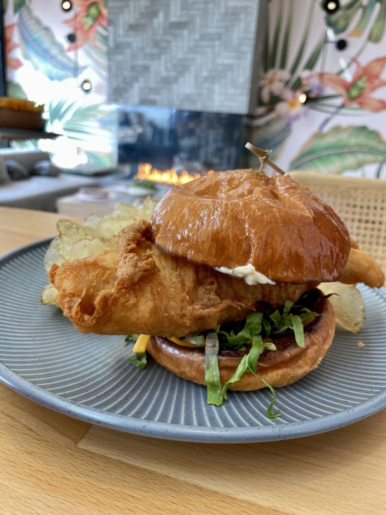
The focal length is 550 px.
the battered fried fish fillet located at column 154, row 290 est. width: 5.8 cm
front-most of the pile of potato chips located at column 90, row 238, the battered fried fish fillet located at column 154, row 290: The battered fried fish fillet
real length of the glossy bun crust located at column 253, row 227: 10.2 cm
